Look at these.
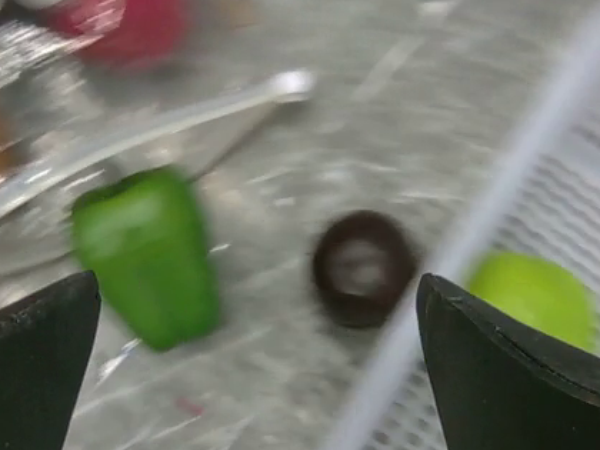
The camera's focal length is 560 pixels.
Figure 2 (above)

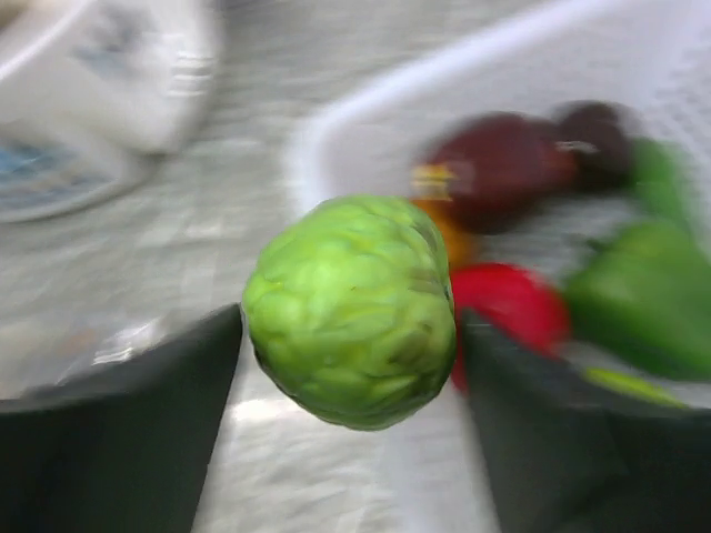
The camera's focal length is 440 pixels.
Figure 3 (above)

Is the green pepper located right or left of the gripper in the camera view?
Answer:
Right
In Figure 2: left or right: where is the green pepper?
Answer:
Left
